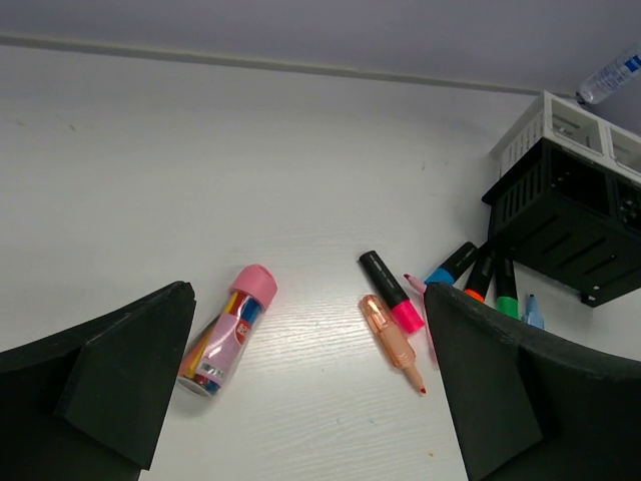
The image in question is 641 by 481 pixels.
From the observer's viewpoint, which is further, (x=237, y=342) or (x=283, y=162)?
(x=283, y=162)

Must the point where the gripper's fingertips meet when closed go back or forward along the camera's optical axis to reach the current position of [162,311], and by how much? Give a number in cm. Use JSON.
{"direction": "back", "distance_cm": 2.6}

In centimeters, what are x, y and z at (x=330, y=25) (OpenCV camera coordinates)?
(1.0, -34.2, 60.3)

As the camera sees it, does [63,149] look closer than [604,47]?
Yes

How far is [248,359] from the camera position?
378 millimetres

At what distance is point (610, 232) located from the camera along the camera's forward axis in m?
0.430

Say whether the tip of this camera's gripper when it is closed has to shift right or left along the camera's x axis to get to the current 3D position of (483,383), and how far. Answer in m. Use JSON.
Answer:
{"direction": "right", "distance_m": 0.046}

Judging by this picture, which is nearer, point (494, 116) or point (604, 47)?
point (494, 116)

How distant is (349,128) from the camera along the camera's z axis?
0.580 metres

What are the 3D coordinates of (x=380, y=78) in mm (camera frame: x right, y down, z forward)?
(99, -292, 681)

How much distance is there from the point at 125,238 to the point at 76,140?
5.64 inches

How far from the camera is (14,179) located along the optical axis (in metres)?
0.400

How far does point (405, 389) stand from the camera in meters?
0.407

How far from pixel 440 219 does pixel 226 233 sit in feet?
0.947

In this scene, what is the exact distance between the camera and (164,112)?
1.641 feet

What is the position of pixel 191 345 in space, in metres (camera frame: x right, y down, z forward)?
(-0.123, 0.093, 0.366)

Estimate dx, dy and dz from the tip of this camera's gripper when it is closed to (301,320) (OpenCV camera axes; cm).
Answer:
(-1.7, 6.2, 26.4)

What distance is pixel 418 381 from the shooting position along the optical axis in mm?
408

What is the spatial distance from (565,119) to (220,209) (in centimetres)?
48.8

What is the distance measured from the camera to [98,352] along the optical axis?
89 millimetres

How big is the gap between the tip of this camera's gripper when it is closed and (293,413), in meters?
0.259

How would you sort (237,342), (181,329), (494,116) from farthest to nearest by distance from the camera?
1. (494,116)
2. (237,342)
3. (181,329)

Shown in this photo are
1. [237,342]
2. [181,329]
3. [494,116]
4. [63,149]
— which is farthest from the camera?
[494,116]

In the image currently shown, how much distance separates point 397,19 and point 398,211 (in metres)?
0.329

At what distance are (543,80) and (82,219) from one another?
0.880 metres

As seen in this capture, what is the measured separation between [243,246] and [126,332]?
1.111 ft

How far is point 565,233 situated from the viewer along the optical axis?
451 millimetres
